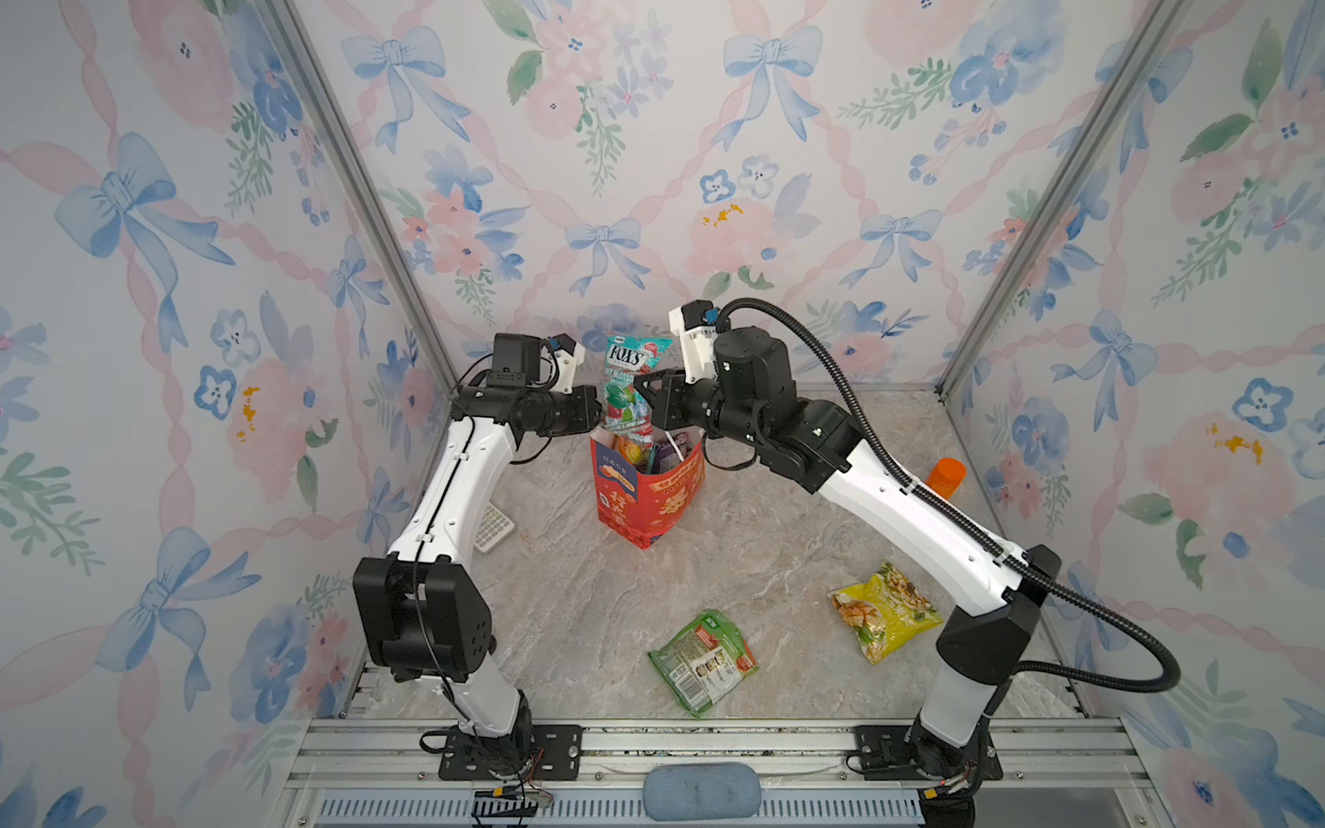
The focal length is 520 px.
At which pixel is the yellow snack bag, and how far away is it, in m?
(885, 613), 0.854 m
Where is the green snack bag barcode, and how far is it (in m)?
(707, 659), 0.829 m
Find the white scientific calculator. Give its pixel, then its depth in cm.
(494, 526), 97.9 cm
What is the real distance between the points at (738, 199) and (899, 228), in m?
0.32
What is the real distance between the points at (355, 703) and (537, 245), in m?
0.85
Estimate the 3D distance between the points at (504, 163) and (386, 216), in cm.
24.7
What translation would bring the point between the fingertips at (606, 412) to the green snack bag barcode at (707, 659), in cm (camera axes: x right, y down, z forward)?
16.4, 39.8, -1.0
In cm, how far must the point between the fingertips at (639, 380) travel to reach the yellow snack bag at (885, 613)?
56.7
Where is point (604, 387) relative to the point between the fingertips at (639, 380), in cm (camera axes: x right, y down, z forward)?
-5.3, 0.3, 5.8
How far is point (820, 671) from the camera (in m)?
0.83
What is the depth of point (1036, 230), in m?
0.93
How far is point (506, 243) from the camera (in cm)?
99.4
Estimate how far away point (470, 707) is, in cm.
56.2
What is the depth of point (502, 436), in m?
0.56
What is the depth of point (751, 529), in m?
1.00
